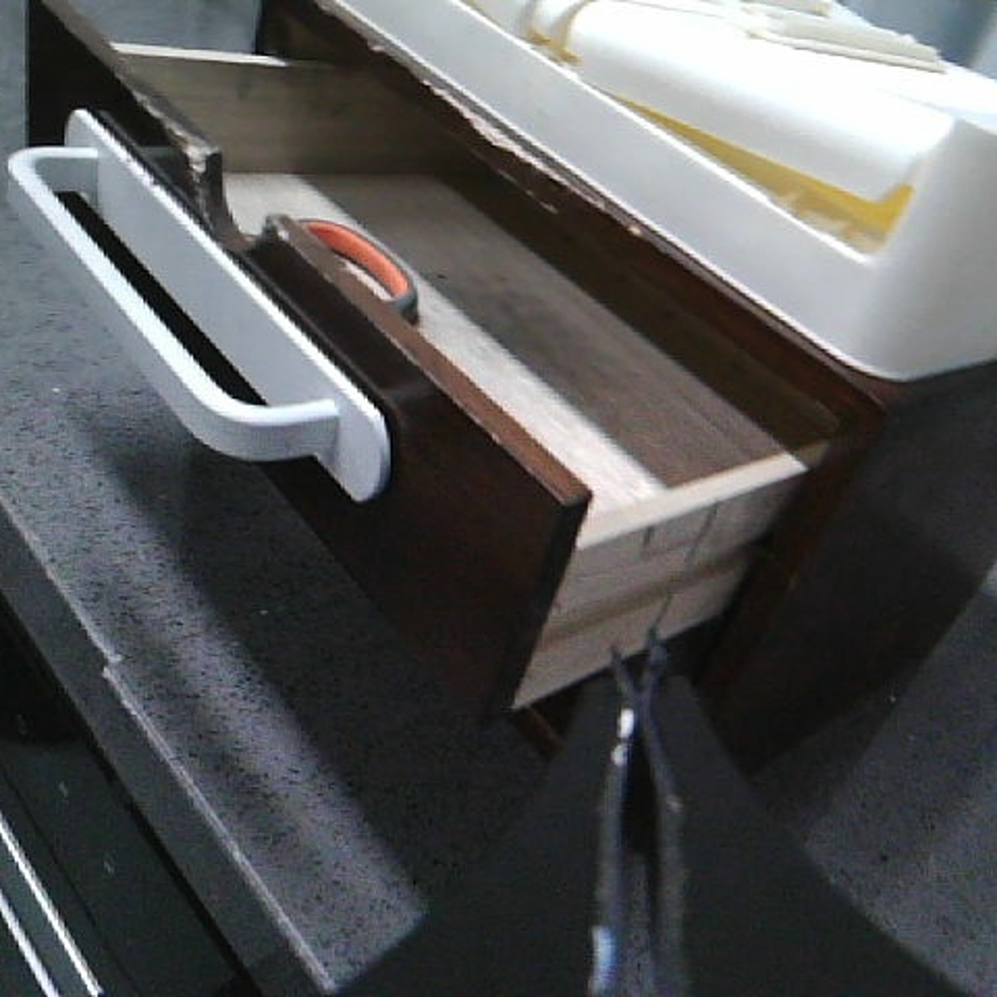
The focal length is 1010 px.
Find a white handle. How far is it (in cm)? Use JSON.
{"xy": [316, 414], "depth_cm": 26.3}
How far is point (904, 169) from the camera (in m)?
0.275
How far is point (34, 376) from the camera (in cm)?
49.8
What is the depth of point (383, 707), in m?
0.410
